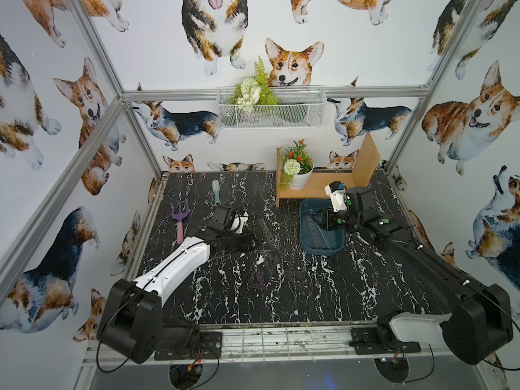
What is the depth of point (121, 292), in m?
0.429
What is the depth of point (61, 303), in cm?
65.5
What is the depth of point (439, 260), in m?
0.486
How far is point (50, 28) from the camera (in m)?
0.646
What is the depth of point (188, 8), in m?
0.751
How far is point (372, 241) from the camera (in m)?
0.586
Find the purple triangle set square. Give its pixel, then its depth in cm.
(256, 281), 88.5 cm
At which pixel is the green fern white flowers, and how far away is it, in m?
(250, 92), 0.814 m
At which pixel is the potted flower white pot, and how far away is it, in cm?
(297, 167), 93.4 cm
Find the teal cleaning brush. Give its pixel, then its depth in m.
(215, 183), 1.190 m
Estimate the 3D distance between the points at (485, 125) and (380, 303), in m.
0.655
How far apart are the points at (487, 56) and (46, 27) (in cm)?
128.9
